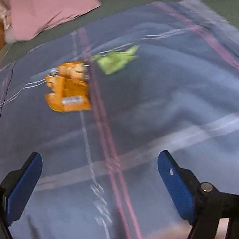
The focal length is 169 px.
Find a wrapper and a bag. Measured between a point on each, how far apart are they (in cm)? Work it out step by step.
Wrapper: at (117, 60), depth ≈ 36.5 cm
Bag: at (68, 91), depth ≈ 33.7 cm
Offset across the image ≈ 12.7 cm
Depth offset = 36.5 - 33.7 = 2.8 cm
Straight-line distance = √(offset across the image² + depth offset²) = √(12.7² + 2.8²) = 13.0 cm
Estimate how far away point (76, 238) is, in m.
0.19
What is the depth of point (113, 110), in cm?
31.2
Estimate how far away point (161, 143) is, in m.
0.24
